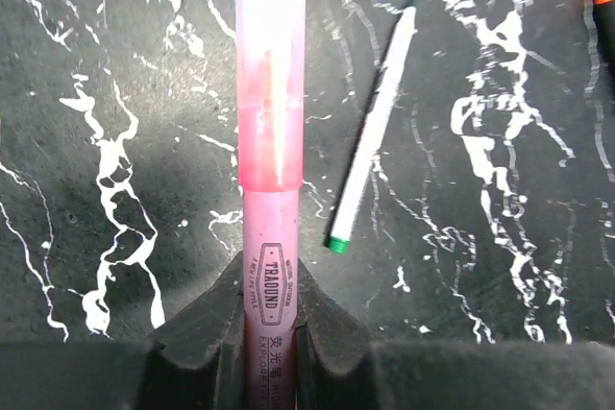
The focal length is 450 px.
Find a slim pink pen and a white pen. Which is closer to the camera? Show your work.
Slim pink pen: at (270, 238), depth ≈ 8.6 cm
White pen: at (371, 128), depth ≈ 22.7 cm
Depths: 8.6 < 22.7
Answer: slim pink pen
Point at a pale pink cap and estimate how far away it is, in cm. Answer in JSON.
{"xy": [270, 75], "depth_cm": 8.0}
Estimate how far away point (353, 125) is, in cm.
23.2
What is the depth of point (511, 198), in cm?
26.6
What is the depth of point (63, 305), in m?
0.20
